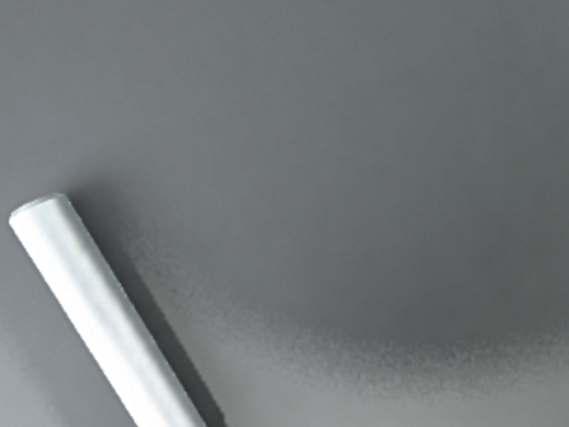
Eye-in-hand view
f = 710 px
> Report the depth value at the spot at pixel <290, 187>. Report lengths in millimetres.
It's roughly 83 millimetres from the lens.
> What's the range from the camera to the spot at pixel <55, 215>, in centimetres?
It's about 8.1 centimetres away.
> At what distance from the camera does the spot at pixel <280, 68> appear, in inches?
Roughly 3.2 inches.
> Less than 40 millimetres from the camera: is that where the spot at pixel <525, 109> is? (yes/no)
no
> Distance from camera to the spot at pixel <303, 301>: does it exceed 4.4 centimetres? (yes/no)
yes
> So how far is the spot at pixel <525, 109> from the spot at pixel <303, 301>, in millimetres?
approx 34 millimetres
